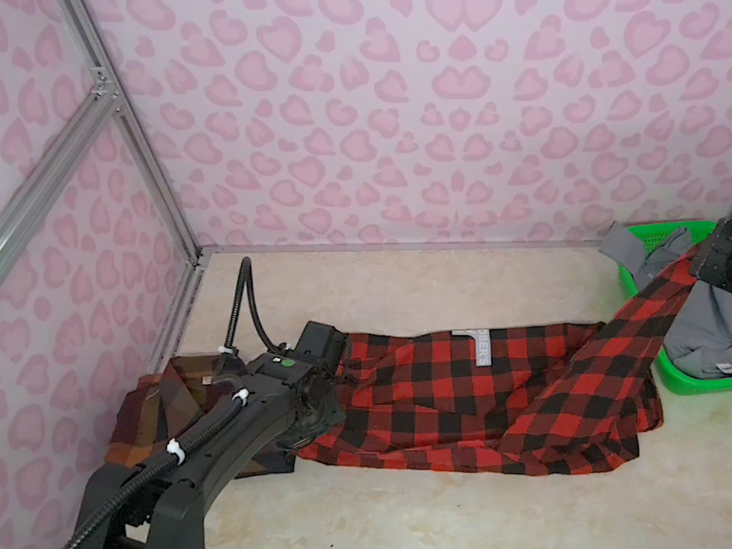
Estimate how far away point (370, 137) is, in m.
1.06
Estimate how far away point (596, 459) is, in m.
0.91
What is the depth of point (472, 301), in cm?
114.0
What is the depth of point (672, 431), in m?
0.95
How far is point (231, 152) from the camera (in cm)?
107.9
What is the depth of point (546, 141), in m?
1.07
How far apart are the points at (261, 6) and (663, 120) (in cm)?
72.8
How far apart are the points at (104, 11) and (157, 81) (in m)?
0.12
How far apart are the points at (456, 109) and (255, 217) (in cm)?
49.8
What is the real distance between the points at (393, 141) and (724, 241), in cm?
67.3
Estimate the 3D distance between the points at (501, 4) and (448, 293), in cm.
53.9
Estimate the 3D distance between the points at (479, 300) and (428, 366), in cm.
19.4
